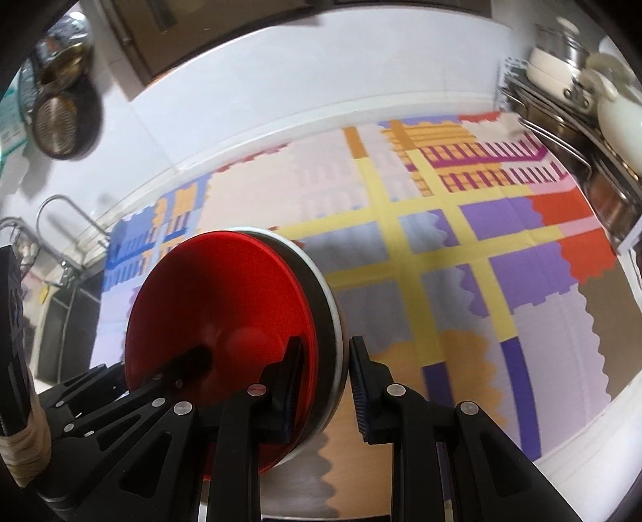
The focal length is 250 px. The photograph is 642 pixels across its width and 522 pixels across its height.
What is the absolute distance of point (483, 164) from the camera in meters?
0.294

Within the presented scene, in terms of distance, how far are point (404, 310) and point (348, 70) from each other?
383 mm

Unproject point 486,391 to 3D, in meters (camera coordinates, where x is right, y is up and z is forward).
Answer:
(0.144, -0.102, 0.167)

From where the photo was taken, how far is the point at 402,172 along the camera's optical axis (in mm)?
315

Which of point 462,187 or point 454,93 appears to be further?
point 454,93

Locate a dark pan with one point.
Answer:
[64,121]

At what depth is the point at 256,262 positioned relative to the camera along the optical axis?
0.429ft

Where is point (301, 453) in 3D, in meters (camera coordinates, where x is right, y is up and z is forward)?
(-0.021, -0.158, 0.178)

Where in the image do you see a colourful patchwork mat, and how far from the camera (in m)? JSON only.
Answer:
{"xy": [462, 241], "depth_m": 0.244}

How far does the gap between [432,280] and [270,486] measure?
25.7cm

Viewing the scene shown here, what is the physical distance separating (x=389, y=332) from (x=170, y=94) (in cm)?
48.5

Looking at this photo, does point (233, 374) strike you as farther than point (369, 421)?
Yes

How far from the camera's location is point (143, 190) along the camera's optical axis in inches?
16.42

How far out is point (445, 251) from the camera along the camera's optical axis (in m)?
0.243

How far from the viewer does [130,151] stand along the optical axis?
333 millimetres

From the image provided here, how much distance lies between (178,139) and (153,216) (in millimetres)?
168

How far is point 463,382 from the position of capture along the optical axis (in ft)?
0.584

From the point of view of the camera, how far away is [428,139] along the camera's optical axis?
34.3 centimetres

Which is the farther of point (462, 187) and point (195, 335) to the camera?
point (462, 187)
